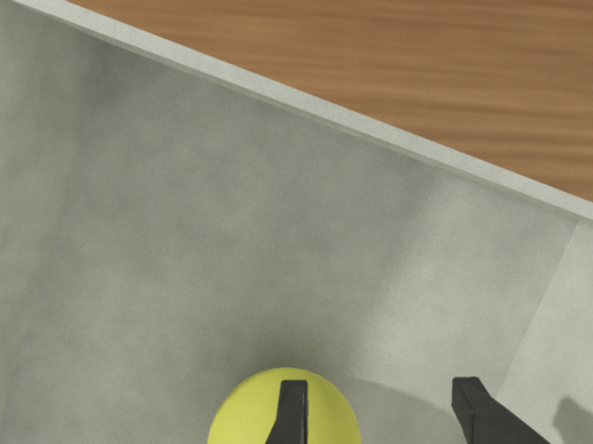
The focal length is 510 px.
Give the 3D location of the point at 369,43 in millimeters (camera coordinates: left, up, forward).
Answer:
(-28, 68, 192)

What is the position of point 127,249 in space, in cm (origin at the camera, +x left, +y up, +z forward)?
(6.7, -1.1, 20.3)

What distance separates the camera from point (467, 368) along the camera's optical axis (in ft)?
0.703

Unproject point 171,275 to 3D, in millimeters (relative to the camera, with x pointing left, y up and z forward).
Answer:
(50, -21, 206)

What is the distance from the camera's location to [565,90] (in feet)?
0.641

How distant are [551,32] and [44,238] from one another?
0.208 metres

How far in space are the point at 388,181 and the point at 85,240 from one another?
0.121m

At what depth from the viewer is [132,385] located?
0.704ft

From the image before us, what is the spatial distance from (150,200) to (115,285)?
0.038 m

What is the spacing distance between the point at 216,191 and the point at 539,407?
147 mm

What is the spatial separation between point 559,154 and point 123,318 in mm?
188

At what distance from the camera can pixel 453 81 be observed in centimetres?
19.5

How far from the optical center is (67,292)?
0.678 ft

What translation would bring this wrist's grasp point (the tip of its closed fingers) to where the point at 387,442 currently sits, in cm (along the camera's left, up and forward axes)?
(-1.5, -4.5, 6.9)

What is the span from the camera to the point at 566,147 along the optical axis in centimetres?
20.0

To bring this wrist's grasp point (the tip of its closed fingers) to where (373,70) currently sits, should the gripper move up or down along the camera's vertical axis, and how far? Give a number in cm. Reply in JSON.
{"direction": "up", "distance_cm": 11.0}

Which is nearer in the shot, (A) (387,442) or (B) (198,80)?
(B) (198,80)

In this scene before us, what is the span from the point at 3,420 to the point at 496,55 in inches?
9.79

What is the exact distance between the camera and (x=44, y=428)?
218mm

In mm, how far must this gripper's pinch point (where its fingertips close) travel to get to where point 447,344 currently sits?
72

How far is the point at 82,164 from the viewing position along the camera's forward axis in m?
0.197

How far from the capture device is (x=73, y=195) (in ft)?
0.654

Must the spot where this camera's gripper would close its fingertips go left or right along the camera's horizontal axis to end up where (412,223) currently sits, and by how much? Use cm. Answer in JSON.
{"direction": "right", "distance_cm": 2.2}

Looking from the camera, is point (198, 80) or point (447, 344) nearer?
point (198, 80)
